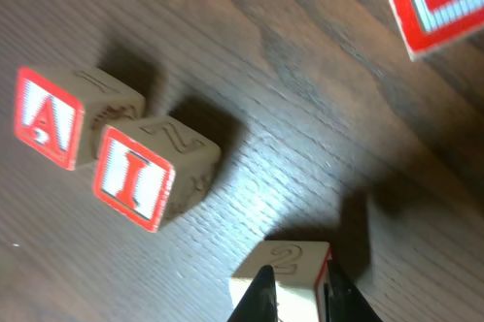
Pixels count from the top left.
- If this photo is mirrored horizontally, which side of the cube at <296, 258> will the block at <70, 100> be on, left or right?
[a] left
[b] right
- [b]
- If a cursor moved straight across the picture from right to left, would it pass the cube at <296, 258> before the block at <70, 100>?
[a] no
[b] yes
- [b]
